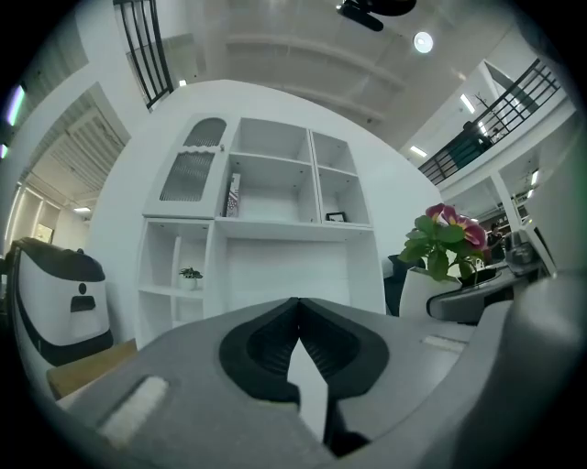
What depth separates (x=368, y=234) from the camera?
0.656 m

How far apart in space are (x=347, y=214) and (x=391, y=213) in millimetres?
524

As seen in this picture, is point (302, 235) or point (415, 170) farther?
point (415, 170)

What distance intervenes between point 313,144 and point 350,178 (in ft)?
0.937

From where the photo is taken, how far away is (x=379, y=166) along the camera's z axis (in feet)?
3.868

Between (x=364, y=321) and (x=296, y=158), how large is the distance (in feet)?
3.333

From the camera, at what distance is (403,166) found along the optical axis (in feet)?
4.413

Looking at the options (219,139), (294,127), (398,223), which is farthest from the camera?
(398,223)

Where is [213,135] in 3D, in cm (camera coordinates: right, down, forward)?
(-39.3, -47.3, 53.3)

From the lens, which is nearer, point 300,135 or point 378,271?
point 378,271

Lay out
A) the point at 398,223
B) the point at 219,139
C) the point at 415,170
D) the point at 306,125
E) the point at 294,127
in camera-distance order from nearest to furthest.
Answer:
1. the point at 219,139
2. the point at 294,127
3. the point at 398,223
4. the point at 306,125
5. the point at 415,170

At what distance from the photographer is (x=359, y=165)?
1.090 m

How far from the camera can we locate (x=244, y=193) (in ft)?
2.508

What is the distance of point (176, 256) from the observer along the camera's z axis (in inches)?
22.11

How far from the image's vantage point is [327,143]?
812mm

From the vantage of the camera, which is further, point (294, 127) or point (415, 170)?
point (415, 170)

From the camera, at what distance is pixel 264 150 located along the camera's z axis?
0.867 m

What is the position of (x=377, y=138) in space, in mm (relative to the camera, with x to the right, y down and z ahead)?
(1052, -1189, 1403)

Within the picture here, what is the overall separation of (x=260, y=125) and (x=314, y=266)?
0.885 m

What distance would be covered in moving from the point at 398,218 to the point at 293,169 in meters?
0.986

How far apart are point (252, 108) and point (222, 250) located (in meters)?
1.372

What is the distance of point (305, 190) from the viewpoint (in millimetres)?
700

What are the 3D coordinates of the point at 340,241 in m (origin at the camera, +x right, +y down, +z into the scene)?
(0.287, 0.056, 0.830)
